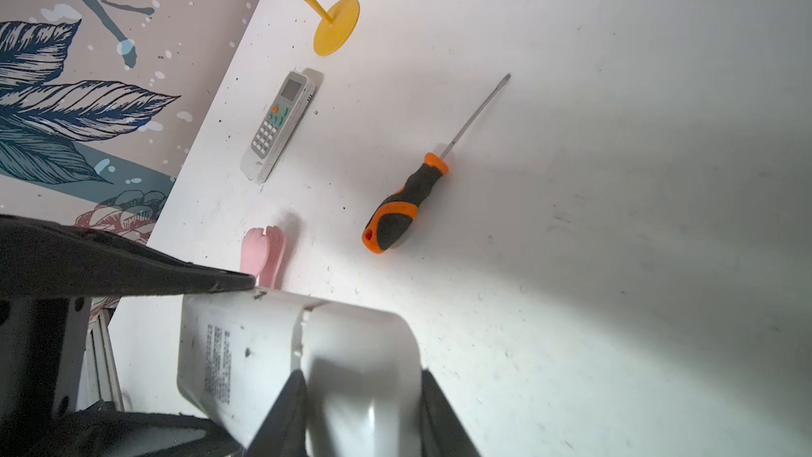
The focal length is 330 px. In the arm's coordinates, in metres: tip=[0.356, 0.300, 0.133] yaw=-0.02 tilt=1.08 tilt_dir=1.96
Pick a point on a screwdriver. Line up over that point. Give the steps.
Screwdriver: pixel (407, 206)
Spot straight below the gripper: (358, 386)
Gap right in the image ~ -0.032 m (measured in the arm's xy plane; from this camera angle, the point appears right of the landing spot)
Gap up in the image ~ 0.102 m
Image right, in the arm's axes = (cos(yaw), sin(yaw)) = (cos(-0.02), sin(-0.02)) = (1.000, -0.020)
Image up, in the arm's axes = (-sin(yaw), cos(yaw)) = (0.020, 1.000)
Move = gap right * image right + gap up * image up = -0.032 * (1.000, -0.020) + 0.102 * (0.020, 1.000) = (-0.030, 0.103) m
New position = tip + move = (0.356, 0.300) + (-0.030, 0.103) = (0.326, 0.403) m
Distance to move = sqrt((-0.030)**2 + 0.103**2) = 0.107 m
Lined up already (within 0.02 m)? 0.107 >= 0.02, so no
